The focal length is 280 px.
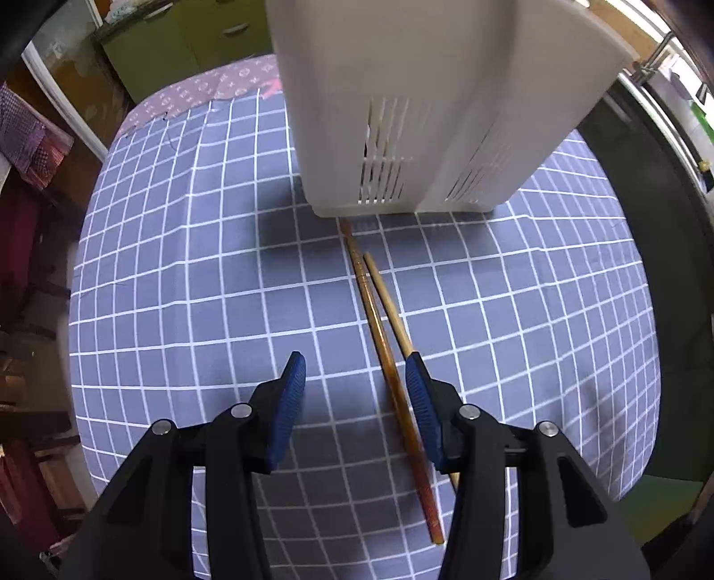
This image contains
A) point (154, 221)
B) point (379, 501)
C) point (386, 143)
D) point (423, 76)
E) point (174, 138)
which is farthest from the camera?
point (174, 138)

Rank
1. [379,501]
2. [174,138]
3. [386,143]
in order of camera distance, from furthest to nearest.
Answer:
[174,138] → [379,501] → [386,143]

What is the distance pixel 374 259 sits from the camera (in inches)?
6.52

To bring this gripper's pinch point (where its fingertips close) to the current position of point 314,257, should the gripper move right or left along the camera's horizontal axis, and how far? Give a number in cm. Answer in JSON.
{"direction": "left", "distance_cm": 2.4}

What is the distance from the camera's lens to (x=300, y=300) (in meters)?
0.158

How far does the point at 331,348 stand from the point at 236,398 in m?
0.065

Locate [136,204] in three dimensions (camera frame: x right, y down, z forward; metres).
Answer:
(-0.187, -0.075, 0.172)

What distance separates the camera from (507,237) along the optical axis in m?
0.175

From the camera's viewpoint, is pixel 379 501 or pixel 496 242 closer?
pixel 379 501

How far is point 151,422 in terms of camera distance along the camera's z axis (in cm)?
13.2

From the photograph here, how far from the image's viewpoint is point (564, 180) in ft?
0.649

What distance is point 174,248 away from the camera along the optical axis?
6.41 inches

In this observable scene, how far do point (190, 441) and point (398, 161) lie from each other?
0.461ft

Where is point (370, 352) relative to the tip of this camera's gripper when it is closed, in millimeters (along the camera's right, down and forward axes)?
(9, -1, 22)

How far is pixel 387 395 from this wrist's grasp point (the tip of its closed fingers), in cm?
3.4

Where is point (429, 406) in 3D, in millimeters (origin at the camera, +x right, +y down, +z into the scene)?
(26, 39, 86)

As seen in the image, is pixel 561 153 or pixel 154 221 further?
pixel 561 153

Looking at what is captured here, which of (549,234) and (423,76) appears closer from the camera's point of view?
(423,76)

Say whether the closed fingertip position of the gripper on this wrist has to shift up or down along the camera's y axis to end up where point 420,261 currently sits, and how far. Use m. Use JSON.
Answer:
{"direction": "up", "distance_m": 0.054}

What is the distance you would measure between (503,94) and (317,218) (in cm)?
13.0

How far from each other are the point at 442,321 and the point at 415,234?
5.8 centimetres

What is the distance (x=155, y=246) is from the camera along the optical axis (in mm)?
163

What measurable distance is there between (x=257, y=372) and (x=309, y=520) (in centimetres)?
10.1

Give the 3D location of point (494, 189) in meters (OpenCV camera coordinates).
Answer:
(0.086, -0.063, 0.144)

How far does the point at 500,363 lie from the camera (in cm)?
15.3

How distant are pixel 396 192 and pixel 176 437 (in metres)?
0.152

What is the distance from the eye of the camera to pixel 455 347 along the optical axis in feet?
0.508
